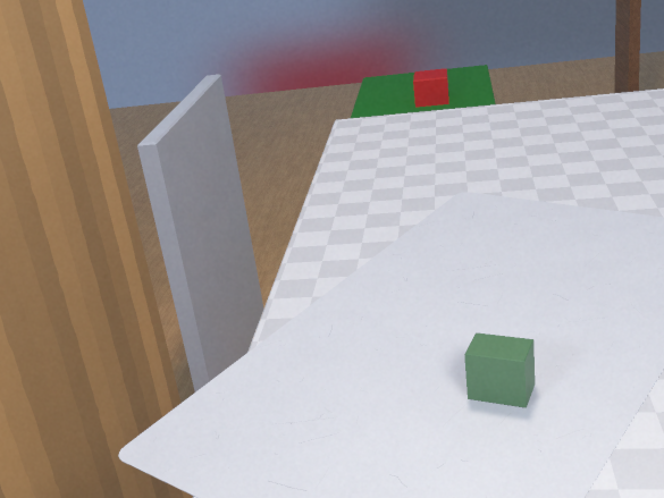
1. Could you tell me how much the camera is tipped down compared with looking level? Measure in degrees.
25°
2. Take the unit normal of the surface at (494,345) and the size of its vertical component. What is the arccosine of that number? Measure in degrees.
0°
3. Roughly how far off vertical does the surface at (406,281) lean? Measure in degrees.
90°
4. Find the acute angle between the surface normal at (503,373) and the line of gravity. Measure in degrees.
90°
